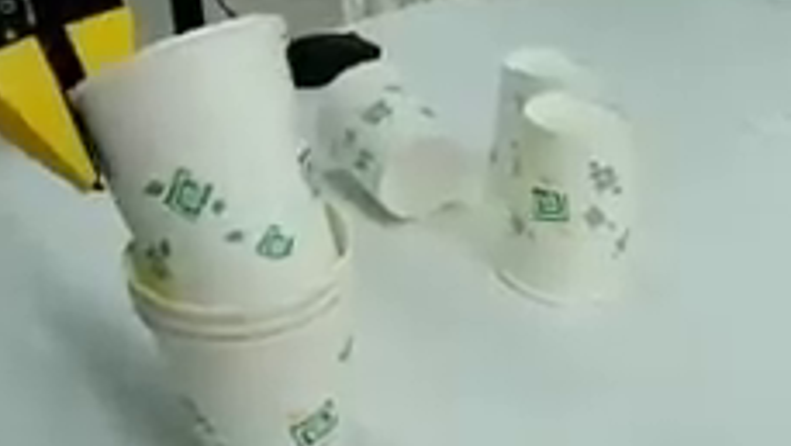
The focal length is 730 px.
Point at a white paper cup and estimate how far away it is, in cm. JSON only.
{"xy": [568, 178], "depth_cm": 32.1}
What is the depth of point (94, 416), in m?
0.28
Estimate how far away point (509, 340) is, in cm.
32.1
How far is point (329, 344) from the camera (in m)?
0.22
